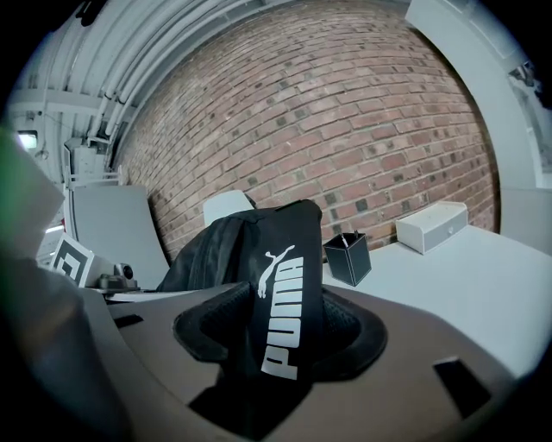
[request] How far away does the surface at (178, 162) sit from the point where this was shot, in mm? No need to be exact.
[reply] 607 millimetres.
[request] How far away does the surface at (316, 272) sit from the point where this was shot, in mm? No need to be exact.
[reply] 84 millimetres.
[request] How far away does the surface at (353, 190) sit from the point where this was shot, in mm? No need to be exact.
[reply] 418 millimetres.
[request] How far away does the surface at (190, 212) sit from the point where this was shot, in mm? No need to be exact.
[reply] 636 millimetres.
[request] How far away does the surface at (193, 110) sit from the point where this was shot, in mm? No need to be exact.
[reply] 525 millimetres.
[request] How far away does the black pen cup at (347, 258) sit from the point where this was shot, in mm? No need to be exact.
[reply] 282 millimetres.
[request] The surface at (381, 208) — depth, in mm? No need to be exact.
[reply] 398 millimetres.
[request] please estimate depth for the surface at (392, 191)
In mm, please. No need to be exact.
[reply] 377 millimetres.
